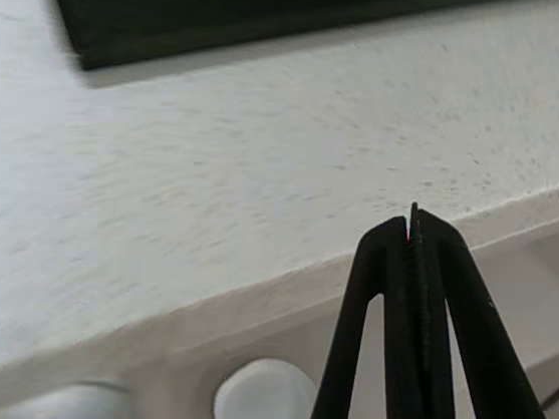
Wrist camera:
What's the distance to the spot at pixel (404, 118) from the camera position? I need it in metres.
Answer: 0.355 metres, roughly.
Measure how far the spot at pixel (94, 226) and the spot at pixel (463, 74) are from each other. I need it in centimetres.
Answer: Roughly 22.7 centimetres in a straight line.
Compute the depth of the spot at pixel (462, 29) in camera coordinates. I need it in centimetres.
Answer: I'd estimate 40.8 centimetres.
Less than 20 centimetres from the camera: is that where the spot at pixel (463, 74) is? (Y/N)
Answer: N
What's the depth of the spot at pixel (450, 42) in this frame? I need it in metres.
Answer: Roughly 0.399 metres.
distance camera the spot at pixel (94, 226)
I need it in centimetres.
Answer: It's about 29.6 centimetres away.
